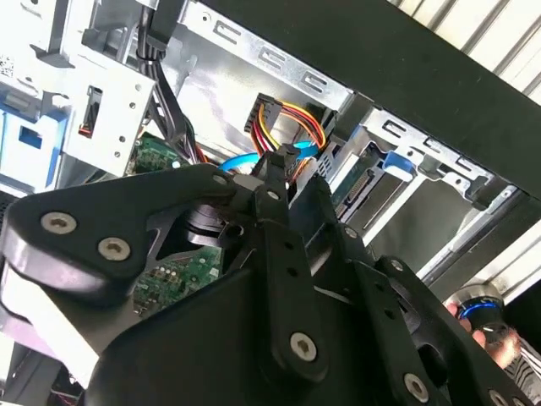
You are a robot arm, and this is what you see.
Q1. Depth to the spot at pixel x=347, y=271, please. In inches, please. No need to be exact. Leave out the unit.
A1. 4

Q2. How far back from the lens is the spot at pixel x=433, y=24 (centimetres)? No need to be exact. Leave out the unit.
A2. 29

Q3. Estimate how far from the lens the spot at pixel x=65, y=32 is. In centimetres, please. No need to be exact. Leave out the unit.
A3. 15

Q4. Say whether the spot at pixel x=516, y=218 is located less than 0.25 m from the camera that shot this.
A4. yes

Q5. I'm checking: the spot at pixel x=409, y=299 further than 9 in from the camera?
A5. no

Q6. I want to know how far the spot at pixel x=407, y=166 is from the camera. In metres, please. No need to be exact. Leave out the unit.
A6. 0.19

